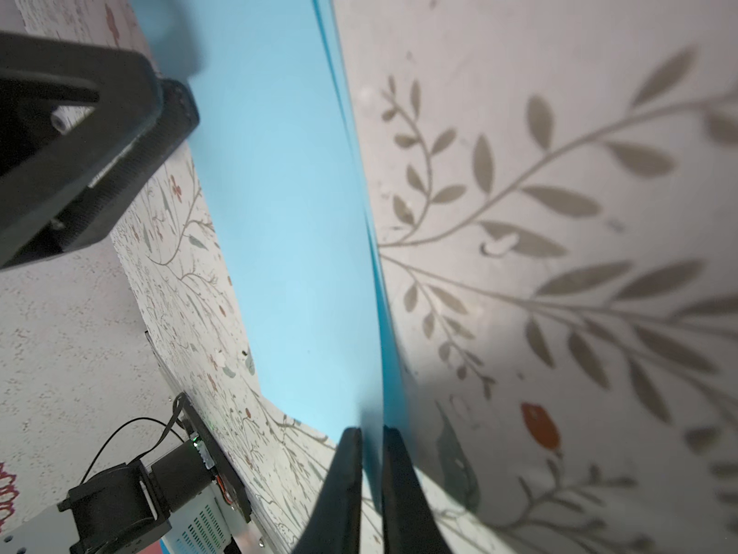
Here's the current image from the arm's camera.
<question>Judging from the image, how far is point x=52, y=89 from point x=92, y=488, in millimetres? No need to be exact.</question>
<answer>Straight line: 396 millimetres.</answer>
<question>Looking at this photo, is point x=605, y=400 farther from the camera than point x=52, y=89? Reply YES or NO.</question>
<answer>NO</answer>
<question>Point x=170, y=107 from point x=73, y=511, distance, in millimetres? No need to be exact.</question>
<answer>Close to 406 millimetres.</answer>
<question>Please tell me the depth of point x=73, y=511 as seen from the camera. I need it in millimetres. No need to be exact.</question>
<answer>Roughly 315 millimetres.</answer>
